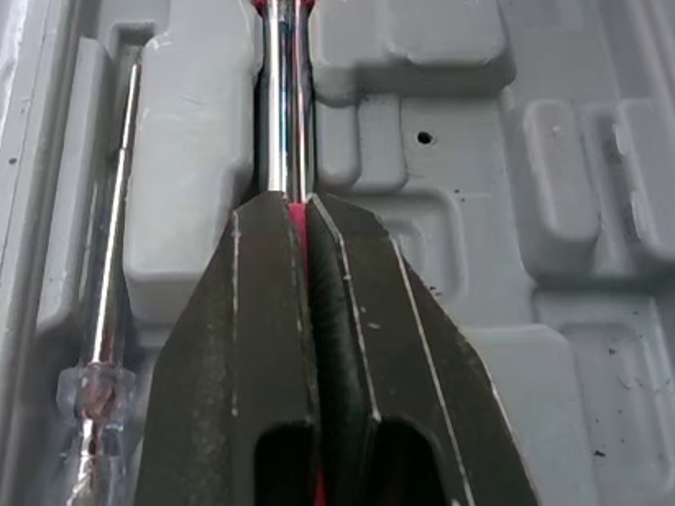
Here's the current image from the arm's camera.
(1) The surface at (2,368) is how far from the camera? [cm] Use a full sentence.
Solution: The surface at (2,368) has a depth from the camera of 9 cm.
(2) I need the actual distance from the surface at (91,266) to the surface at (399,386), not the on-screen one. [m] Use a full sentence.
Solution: The actual distance between the surface at (91,266) and the surface at (399,386) is close to 0.06 m.
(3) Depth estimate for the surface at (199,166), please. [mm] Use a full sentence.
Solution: From where the picture was taken, the surface at (199,166) is about 106 mm away.
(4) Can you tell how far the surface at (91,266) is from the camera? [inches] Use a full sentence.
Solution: From where the picture was taken, the surface at (91,266) is about 4 in away.
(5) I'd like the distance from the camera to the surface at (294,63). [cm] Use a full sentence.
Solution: From the viewpoint of this photo, the surface at (294,63) is 12 cm away.
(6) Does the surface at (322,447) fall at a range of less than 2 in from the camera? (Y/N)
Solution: N.
